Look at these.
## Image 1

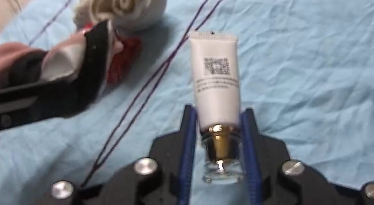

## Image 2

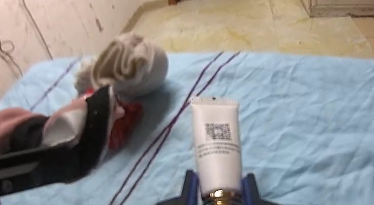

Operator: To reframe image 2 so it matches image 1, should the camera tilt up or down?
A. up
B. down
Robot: B
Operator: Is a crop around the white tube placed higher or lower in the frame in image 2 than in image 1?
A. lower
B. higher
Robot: A
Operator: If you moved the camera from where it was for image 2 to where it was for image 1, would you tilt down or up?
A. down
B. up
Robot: A
